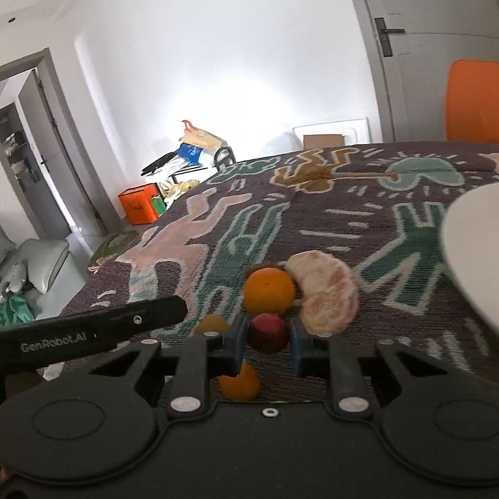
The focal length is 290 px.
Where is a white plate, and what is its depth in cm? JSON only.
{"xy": [485, 226], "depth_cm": 19.2}
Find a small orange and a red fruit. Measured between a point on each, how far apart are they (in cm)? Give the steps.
Small orange: pixel (270, 291), depth ≈ 20.1 cm
Red fruit: pixel (267, 335), depth ≈ 12.2 cm
Offset across the image ≈ 0.9 cm
Depth offset = 20.1 - 12.2 = 7.9 cm
Distance = sqrt(offset across the image^2 + depth offset^2) = sqrt(0.9^2 + 7.9^2) = 8.0 cm
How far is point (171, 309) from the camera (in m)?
0.164
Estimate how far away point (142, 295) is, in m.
0.279
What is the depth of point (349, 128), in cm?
151.9
